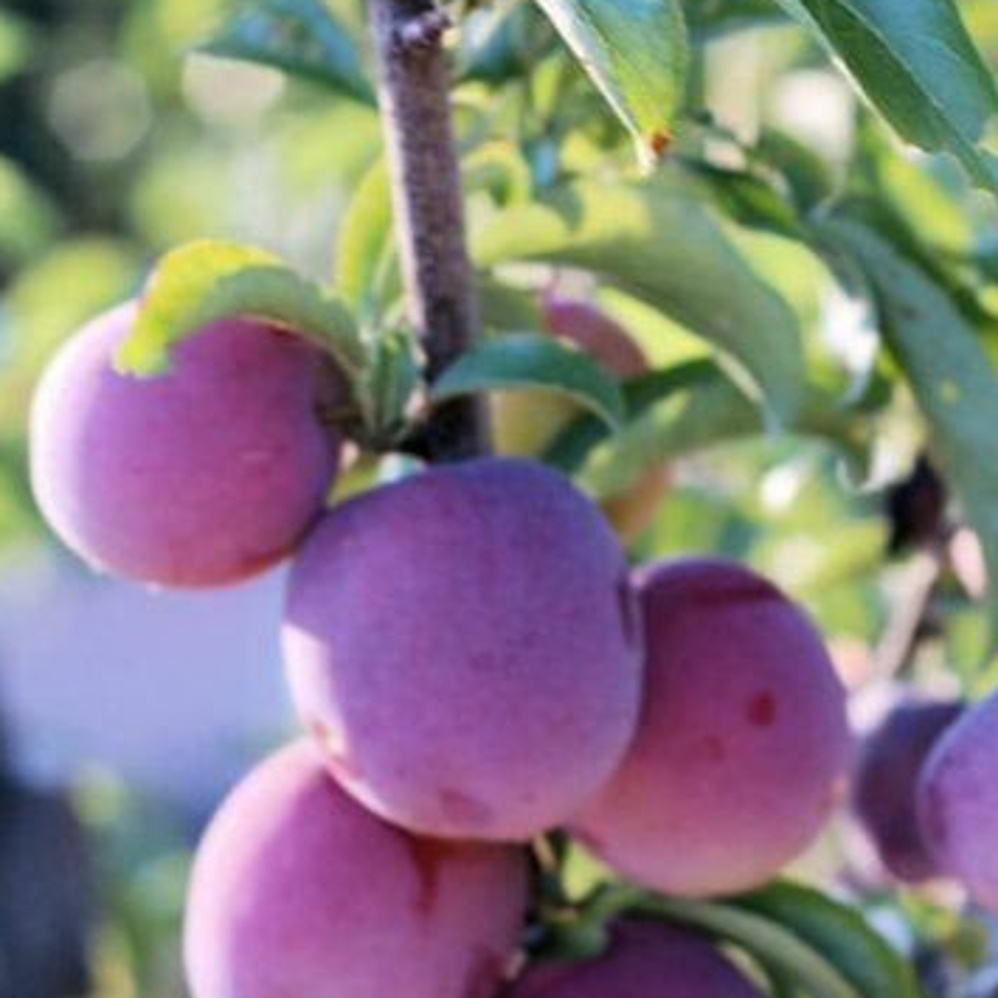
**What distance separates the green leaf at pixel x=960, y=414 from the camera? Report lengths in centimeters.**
49.4 centimeters.

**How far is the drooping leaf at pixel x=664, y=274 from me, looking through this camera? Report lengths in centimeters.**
47.4 centimeters.

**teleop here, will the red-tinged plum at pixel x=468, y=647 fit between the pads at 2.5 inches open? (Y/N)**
Y.

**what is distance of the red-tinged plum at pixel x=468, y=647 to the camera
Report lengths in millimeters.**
432 millimeters.

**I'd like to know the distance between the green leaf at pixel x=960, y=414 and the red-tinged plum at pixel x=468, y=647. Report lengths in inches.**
3.9 inches.

